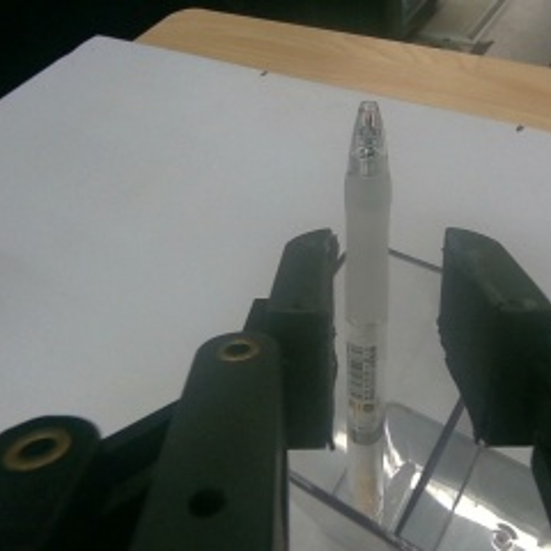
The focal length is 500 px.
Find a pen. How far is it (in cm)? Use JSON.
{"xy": [363, 299], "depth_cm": 13.0}
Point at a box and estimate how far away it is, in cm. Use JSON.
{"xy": [464, 458], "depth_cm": 19.5}
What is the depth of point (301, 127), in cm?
33.9
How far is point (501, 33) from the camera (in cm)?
169.9
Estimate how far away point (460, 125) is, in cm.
31.8
